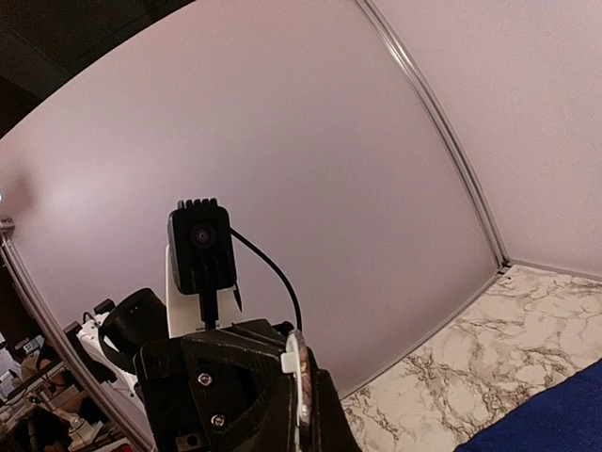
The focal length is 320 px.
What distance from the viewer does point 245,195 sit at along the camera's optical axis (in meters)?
0.65

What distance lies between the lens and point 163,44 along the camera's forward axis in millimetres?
613

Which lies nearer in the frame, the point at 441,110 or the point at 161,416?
the point at 161,416

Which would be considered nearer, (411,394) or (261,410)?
(261,410)

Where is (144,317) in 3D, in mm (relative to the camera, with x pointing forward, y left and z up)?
(222, 113, -71)

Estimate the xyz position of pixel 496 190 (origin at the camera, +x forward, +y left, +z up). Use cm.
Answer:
(66.6, -48.3, 7.9)

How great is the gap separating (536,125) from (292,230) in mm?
530

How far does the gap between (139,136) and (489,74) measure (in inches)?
28.26

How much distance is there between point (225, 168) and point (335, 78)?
316 millimetres

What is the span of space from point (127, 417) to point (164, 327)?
2.017 ft

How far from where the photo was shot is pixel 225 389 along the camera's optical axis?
13.8cm

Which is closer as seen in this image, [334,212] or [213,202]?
[213,202]

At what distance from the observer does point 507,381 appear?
1.319 ft

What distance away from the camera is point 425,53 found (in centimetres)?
62.9

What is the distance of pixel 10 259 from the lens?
1.786ft

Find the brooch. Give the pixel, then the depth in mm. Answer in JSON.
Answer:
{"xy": [301, 377], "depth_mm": 84}

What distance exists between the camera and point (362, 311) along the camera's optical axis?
69.1cm

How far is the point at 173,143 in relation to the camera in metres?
0.62
